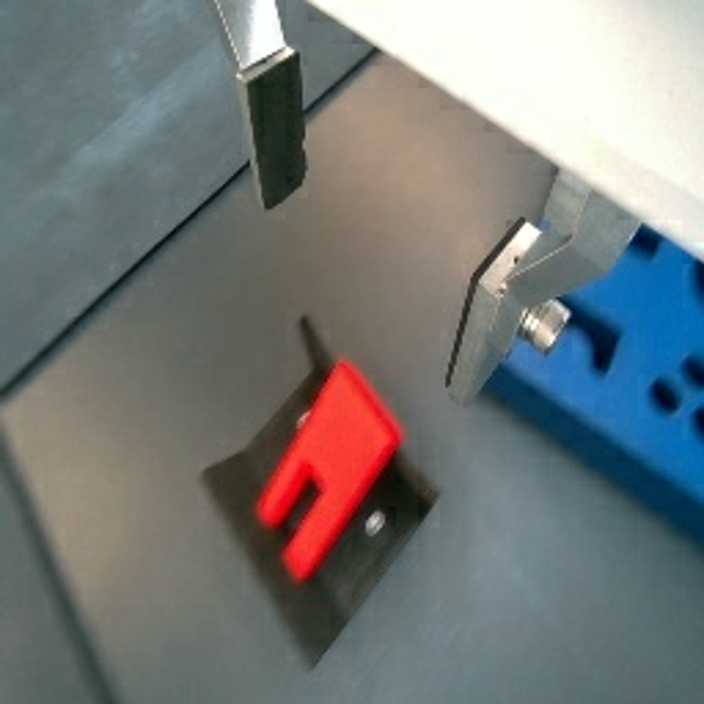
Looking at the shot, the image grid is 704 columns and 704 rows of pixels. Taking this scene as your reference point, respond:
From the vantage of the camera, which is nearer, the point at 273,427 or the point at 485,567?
the point at 485,567

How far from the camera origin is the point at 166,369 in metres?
0.357

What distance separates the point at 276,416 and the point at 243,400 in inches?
1.27

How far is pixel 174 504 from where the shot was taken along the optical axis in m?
0.324

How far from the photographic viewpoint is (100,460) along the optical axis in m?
0.338

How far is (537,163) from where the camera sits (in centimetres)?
39.3

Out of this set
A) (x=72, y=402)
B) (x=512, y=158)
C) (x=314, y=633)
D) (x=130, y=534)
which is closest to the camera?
(x=314, y=633)

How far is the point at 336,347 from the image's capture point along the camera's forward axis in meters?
0.353

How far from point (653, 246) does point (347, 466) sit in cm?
26.0

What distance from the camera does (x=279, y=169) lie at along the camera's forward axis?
15.4cm

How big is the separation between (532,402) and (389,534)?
0.401 ft

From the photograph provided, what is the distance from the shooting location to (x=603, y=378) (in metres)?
0.280

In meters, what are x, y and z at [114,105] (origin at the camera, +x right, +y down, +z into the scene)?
(-0.192, -0.155, 0.356)

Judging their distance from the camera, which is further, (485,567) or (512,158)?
(512,158)

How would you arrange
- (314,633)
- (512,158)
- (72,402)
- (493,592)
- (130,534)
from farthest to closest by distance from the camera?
(512,158) > (72,402) > (130,534) > (493,592) > (314,633)

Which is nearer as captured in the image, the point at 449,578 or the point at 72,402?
the point at 449,578

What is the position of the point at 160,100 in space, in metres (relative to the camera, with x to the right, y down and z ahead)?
(-0.159, -0.164, 0.369)

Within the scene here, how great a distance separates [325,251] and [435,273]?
0.097 m

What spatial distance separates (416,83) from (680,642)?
40.5 cm

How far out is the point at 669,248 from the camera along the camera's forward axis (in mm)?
304

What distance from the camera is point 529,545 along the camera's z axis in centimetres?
30.0

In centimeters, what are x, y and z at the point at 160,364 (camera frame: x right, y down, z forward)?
(-15.3, 0.8, 35.8)

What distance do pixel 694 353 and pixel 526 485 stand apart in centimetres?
12.6
